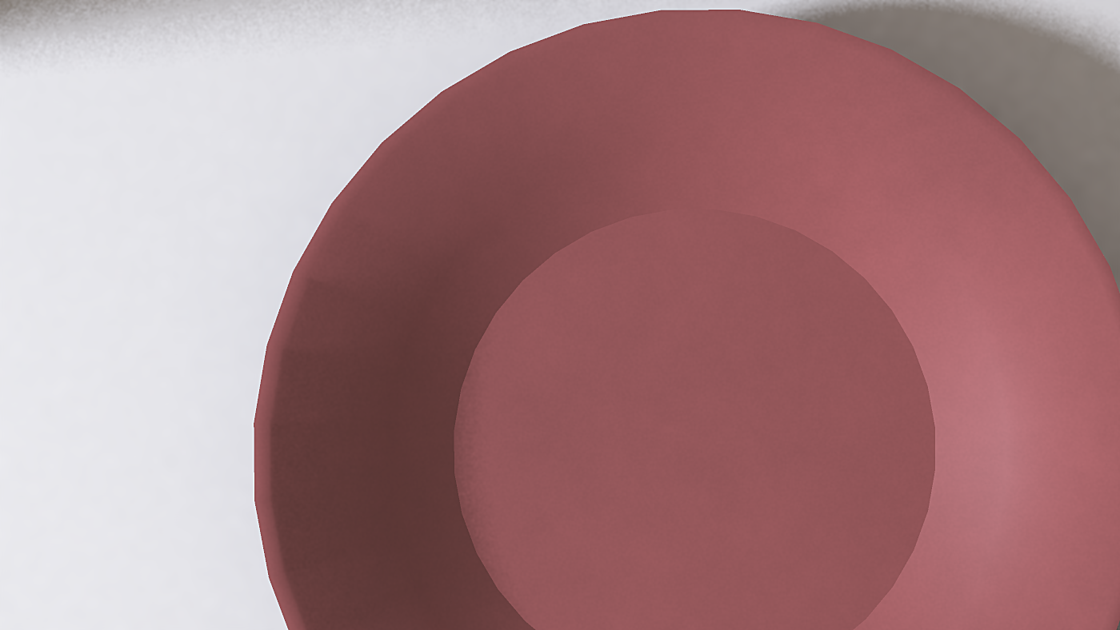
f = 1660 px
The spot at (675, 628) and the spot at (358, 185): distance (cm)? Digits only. 11.6
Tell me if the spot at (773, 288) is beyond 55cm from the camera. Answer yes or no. No
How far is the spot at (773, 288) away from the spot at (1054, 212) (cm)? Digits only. 6.0
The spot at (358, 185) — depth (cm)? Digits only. 33.7
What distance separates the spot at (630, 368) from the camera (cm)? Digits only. 35.7
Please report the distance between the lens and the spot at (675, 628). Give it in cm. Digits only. 35.7
